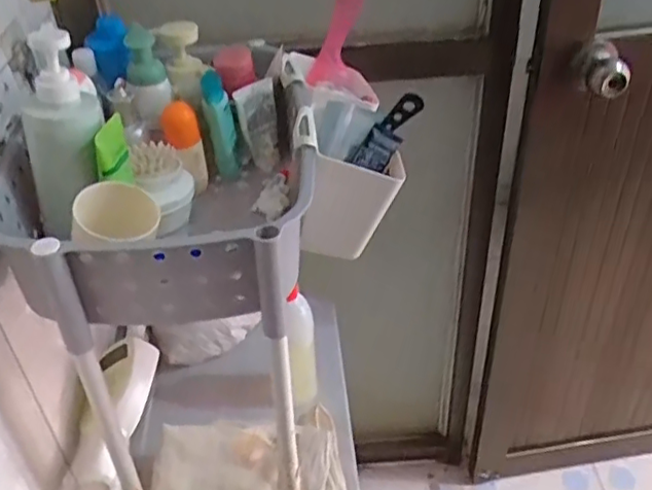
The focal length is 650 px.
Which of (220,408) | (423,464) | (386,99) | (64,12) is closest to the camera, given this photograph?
(64,12)

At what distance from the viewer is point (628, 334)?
1334mm

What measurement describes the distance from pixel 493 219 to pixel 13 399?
2.782ft

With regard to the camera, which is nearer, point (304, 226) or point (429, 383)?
point (304, 226)

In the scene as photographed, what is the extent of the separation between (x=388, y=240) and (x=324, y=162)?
0.577m

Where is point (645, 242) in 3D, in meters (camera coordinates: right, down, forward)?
(0.565, -0.005, 1.150)

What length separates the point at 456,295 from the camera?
1.261 meters

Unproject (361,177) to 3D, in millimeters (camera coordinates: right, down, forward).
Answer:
(34, -64, 618)

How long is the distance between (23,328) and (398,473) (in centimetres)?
99.2

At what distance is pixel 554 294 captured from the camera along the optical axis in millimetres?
1301

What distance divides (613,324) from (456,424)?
1.317ft

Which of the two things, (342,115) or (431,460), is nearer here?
(342,115)

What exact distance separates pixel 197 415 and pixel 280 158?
0.392 meters

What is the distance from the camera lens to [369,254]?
120.6cm

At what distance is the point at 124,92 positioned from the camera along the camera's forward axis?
717 millimetres

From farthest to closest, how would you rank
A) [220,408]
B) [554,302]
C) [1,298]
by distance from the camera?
[554,302], [220,408], [1,298]

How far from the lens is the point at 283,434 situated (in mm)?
655

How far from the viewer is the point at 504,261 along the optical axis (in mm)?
1277

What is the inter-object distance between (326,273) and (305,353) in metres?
0.376

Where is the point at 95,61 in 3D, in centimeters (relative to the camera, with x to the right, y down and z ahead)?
(-26.0, -20.7, 73.2)

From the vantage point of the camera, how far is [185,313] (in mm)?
575

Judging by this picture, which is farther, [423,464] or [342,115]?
[423,464]

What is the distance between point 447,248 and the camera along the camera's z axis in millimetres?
1150
